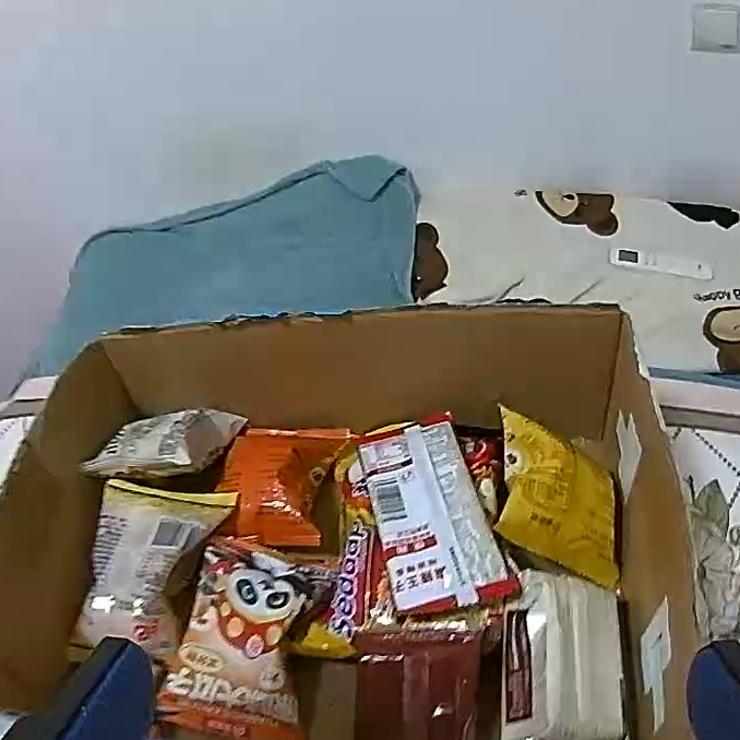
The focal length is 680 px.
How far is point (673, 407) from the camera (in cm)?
45.4
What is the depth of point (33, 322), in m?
1.308
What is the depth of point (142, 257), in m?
1.098
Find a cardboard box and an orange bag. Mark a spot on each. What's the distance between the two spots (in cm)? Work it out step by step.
Cardboard box: pixel (564, 366), depth ≈ 38.7 cm
Orange bag: pixel (279, 468), depth ≈ 39.4 cm
Gap across the image ≈ 17.6 cm
Depth gap = 39.4 − 38.7 = 0.7 cm
Distance = √(gap across the image² + depth gap²) = √(17.6² + 0.7²) = 17.6 cm
